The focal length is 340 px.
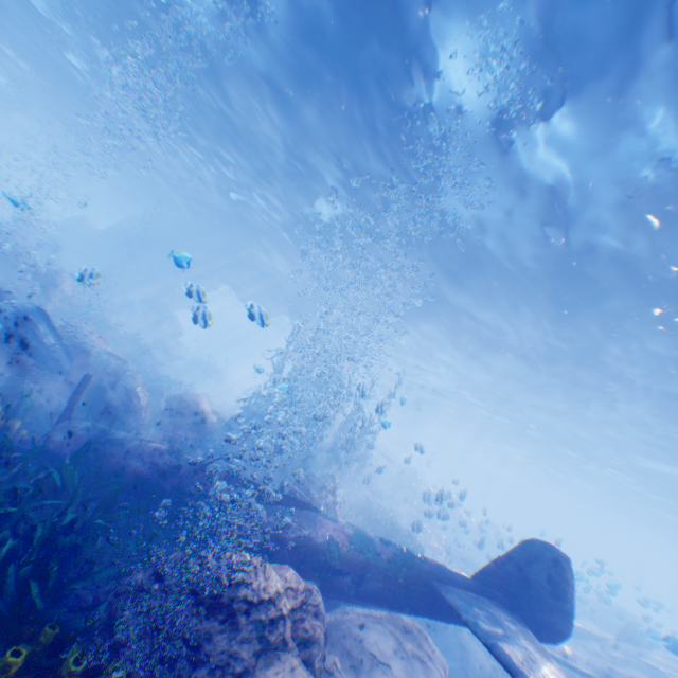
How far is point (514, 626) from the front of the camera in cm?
564

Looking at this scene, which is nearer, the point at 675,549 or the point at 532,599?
the point at 532,599

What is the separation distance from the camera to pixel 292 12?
9.65 m

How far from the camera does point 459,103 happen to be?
31.1ft

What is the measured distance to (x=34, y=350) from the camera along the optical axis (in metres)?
10.1

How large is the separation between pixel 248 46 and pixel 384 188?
6.62m

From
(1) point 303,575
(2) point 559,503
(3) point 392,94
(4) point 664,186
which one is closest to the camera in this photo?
(1) point 303,575

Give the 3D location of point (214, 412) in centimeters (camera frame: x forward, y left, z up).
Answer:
(1433, 526, -311)

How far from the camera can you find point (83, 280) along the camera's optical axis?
793cm

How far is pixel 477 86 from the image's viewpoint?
8.86m

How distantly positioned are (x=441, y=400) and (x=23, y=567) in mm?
40694

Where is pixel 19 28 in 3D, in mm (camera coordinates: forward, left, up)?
(17594, 16577, 16137)

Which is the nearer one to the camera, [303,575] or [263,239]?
[303,575]

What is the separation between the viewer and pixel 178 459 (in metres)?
6.78

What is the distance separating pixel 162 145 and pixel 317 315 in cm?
1649

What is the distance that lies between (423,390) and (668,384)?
2607 centimetres

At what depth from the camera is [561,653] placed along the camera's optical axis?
13.9 meters

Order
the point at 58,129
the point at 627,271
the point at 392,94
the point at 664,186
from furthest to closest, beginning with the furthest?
the point at 58,129 > the point at 627,271 > the point at 392,94 > the point at 664,186

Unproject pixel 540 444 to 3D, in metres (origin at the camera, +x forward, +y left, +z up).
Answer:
(34.88, -20.76, -10.84)

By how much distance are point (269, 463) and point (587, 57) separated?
1286cm

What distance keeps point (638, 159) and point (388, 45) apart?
7040 mm

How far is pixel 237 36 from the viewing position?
11.3 metres
